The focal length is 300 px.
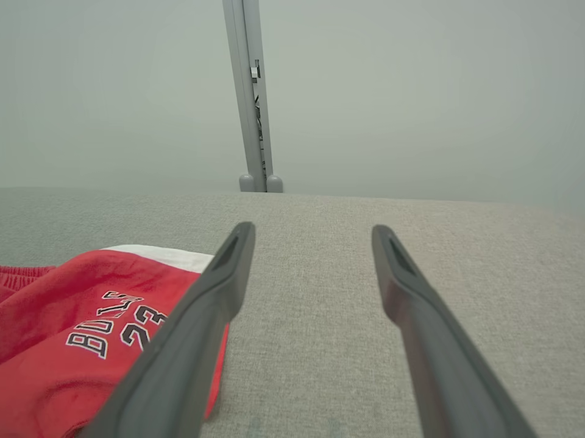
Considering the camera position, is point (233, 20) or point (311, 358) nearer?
point (311, 358)

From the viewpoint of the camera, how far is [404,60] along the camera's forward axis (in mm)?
530

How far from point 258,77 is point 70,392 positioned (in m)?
0.583

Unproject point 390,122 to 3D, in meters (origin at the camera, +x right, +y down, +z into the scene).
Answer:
(0.203, -0.202, 0.600)

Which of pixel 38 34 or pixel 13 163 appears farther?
pixel 13 163

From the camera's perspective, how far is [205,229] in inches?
13.68

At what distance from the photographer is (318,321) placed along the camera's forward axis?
233 mm

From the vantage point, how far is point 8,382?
167 mm

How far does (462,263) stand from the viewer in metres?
0.282

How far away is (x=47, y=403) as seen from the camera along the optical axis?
0.532 ft

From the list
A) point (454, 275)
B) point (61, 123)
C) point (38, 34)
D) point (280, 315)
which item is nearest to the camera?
point (280, 315)

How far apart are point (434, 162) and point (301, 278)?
0.506 meters

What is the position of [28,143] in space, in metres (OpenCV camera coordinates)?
(-0.685, -0.197, 0.792)

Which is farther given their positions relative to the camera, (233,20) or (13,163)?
(13,163)

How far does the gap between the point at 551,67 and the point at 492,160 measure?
196mm

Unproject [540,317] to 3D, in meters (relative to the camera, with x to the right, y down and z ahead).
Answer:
(0.204, 0.082, 0.224)

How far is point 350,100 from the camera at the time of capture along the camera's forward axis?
591 mm

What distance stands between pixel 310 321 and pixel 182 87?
59.6cm

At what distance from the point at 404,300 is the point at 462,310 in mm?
201

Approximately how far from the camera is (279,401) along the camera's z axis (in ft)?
0.616

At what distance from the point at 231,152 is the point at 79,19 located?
0.387m

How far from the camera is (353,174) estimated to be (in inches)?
27.02

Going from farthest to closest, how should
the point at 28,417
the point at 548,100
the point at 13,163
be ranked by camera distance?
1. the point at 13,163
2. the point at 548,100
3. the point at 28,417
